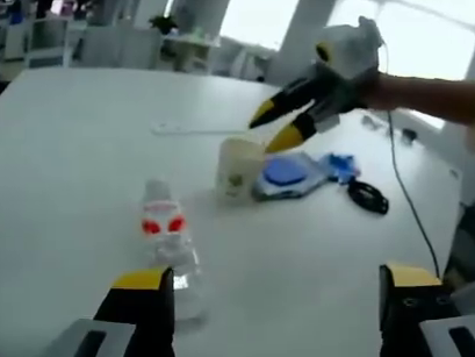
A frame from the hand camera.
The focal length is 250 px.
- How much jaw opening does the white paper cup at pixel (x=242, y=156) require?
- ~6.2 centimetres
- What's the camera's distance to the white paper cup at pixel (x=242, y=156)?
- ~33.6 centimetres
